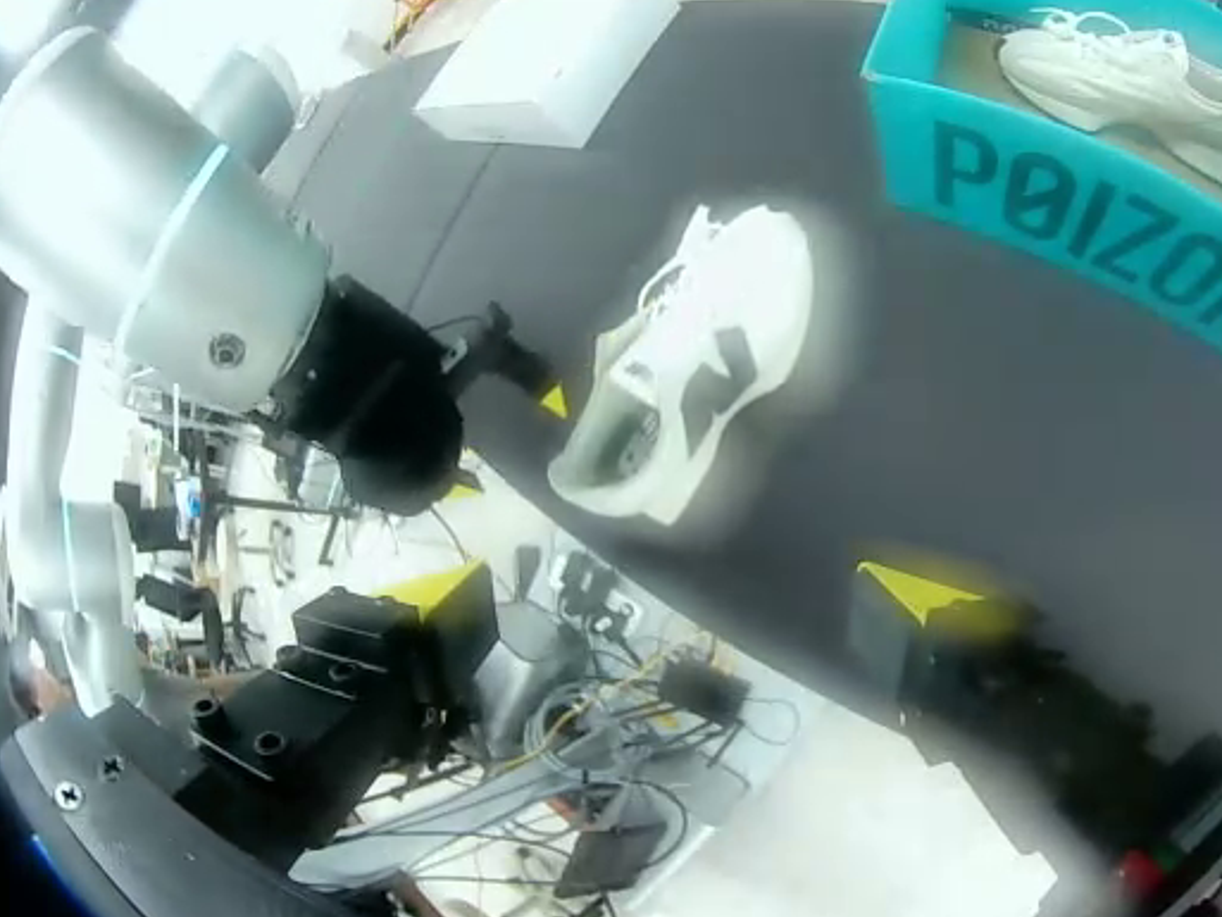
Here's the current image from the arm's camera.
<question>Answer farther or closer: relative to the camera, which way must the sneaker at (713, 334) move to reach the white shoebox?</question>
<answer>Farther</answer>
<question>To reach the sneaker, which vertical direction in the picture must the white shoebox travel?</question>
<answer>Down</answer>
<question>is the sneaker too wide for a gripper opening of 5 centimetres? Return a boolean.</question>
<answer>True</answer>
